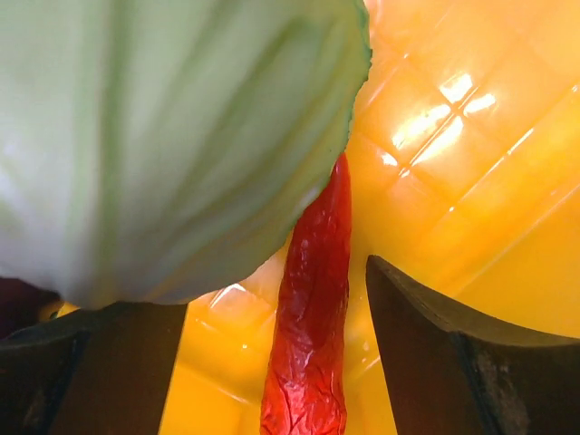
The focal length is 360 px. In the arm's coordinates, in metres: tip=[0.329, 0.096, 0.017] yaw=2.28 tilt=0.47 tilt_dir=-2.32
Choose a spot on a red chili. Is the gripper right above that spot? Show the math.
Red chili: pixel (303, 402)
Where the gripper would land: (277, 266)
Offset right in the image ~ 0.012 m
Offset up in the image ~ -0.040 m
Image right, in the arm's axes = (cos(yaw), sin(yaw)) = (cos(2.28), sin(2.28)) = (-0.651, 0.759)
Image up, in the arm's axes = (-sin(yaw), cos(yaw)) = (-0.759, -0.651)
Move = offset right * image right + offset up * image up = 0.012 * (-0.651, 0.759) + (-0.040) * (-0.759, -0.651) = (0.023, 0.035) m
Target = tip + move = (0.329, 0.096) + (0.023, 0.035) = (0.352, 0.131) m
Length of the move = sqrt(0.023**2 + 0.035**2) = 0.042 m
Lined up (within 0.02 m)? 0.042 >= 0.02, so no
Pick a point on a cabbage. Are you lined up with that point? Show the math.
Cabbage: pixel (174, 130)
Where the gripper would land: (277, 266)
Offset right in the image ~ -0.009 m
Offset up in the image ~ 0.067 m
Image right, in the arm's axes = (cos(yaw), sin(yaw)) = (cos(2.28), sin(2.28)) = (-0.651, 0.759)
Image up, in the arm's axes = (-sin(yaw), cos(yaw)) = (-0.759, -0.651)
Move = offset right * image right + offset up * image up = -0.009 * (-0.651, 0.759) + 0.067 * (-0.759, -0.651) = (-0.045, -0.050) m
Target = tip + move = (0.329, 0.096) + (-0.045, -0.050) = (0.284, 0.046) m
Length of the move = sqrt((-0.045)**2 + (-0.050)**2) = 0.067 m
Lined up (within 0.02 m)? 0.067 >= 0.02, so no
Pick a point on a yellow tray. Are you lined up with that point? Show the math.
Yellow tray: pixel (464, 149)
Where the gripper would land: (277, 266)
Offset right in the image ~ 0.069 m
Offset up in the image ~ 0.049 m
Image right, in the arm's axes = (cos(yaw), sin(yaw)) = (cos(2.28), sin(2.28)) = (-0.651, 0.759)
Image up, in the arm's axes = (-sin(yaw), cos(yaw)) = (-0.759, -0.651)
Move = offset right * image right + offset up * image up = 0.069 * (-0.651, 0.759) + 0.049 * (-0.759, -0.651) = (-0.082, 0.020) m
Target = tip + move = (0.329, 0.096) + (-0.082, 0.020) = (0.247, 0.116) m
Length of the move = sqrt((-0.082)**2 + 0.020**2) = 0.084 m
Lined up (within 0.02 m)? 0.084 >= 0.02, so no
